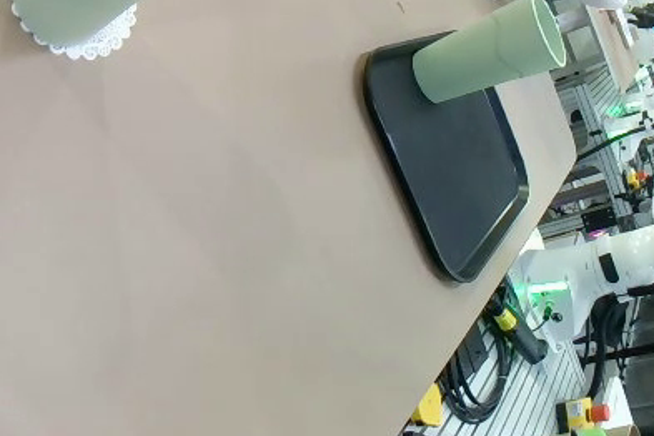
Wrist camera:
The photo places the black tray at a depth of 706 mm.
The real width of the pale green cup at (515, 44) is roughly 69 mm.
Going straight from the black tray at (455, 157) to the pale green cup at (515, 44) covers 167 mm.
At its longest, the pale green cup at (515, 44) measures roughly 168 mm.
